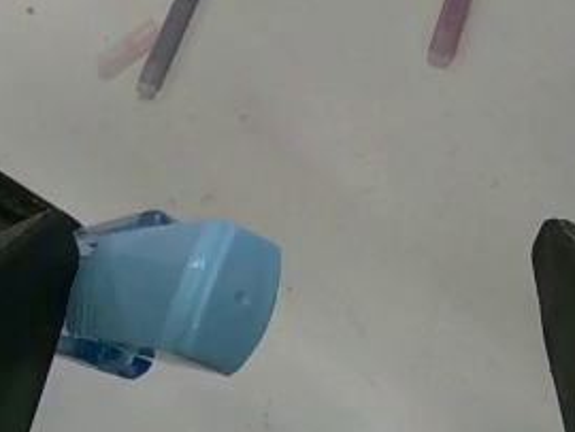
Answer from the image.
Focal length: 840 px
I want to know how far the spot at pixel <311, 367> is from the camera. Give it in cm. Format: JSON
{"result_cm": 35.4}
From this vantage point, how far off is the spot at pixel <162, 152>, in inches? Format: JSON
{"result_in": 16.9}
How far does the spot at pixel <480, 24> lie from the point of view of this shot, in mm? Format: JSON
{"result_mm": 381}
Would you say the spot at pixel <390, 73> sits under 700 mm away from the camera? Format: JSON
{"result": true}
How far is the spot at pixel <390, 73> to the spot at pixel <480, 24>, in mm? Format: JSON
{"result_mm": 48}
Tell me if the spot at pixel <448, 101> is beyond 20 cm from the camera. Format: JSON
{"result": true}
